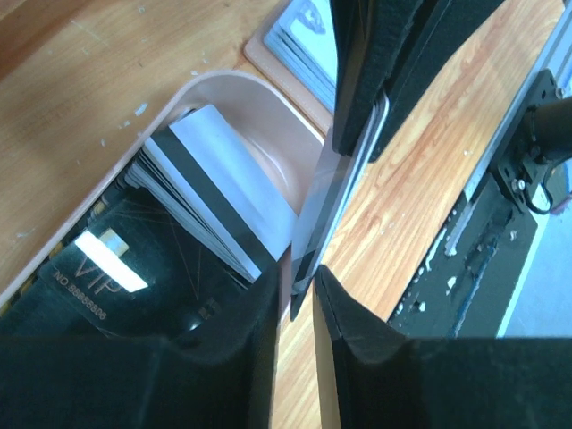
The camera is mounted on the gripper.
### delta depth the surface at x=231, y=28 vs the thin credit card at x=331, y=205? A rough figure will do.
11 cm

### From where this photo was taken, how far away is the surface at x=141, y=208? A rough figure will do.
17 cm

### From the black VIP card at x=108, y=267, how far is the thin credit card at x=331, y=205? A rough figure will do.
10 cm

